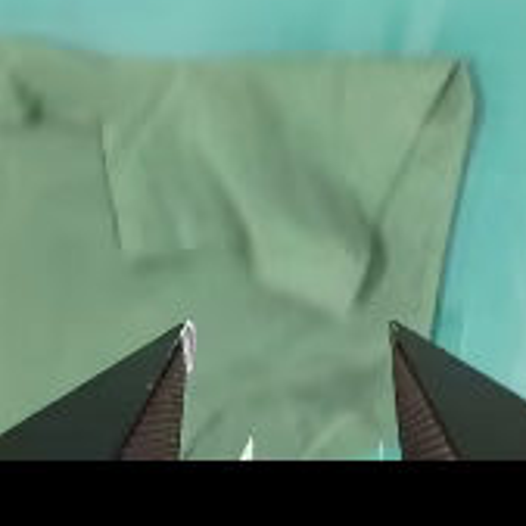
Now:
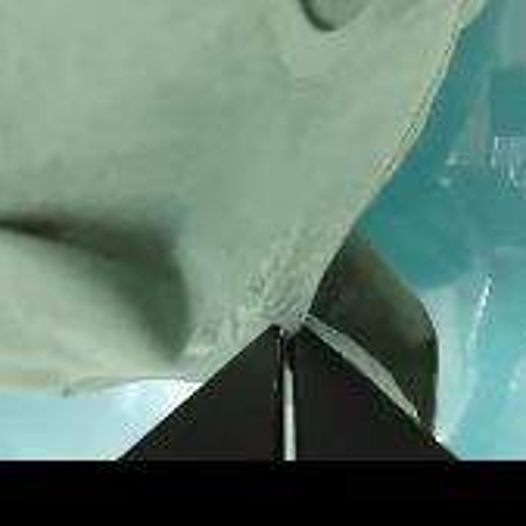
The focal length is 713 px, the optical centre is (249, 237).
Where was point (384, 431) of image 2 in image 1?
on the gripper
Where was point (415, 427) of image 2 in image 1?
on the gripper
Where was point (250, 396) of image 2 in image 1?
on the gripper
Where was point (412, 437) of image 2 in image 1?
on the gripper
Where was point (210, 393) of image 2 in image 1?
on the gripper
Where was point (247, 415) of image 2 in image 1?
on the gripper
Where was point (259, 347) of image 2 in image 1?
on the gripper
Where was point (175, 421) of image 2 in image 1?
on the gripper
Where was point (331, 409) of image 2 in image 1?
on the gripper
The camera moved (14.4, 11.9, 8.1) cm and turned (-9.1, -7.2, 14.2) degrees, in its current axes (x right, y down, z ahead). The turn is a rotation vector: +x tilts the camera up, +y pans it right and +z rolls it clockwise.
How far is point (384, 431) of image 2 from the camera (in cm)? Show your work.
Same point in image 1: it moves with the camera, so can't triangulate
Depth ≈ 11.4 cm
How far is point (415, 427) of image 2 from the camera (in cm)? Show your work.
Same point in image 1: it moves with the camera, so can't triangulate
Depth ≈ 11.6 cm
